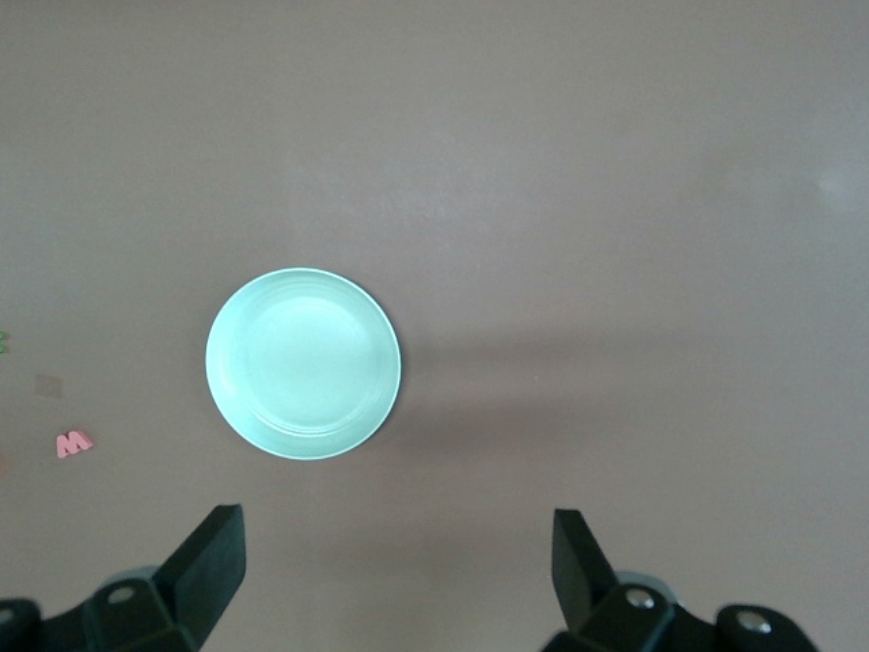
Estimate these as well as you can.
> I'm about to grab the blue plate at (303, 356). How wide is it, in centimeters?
19.7 cm.
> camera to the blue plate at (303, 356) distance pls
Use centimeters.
55.3 cm.
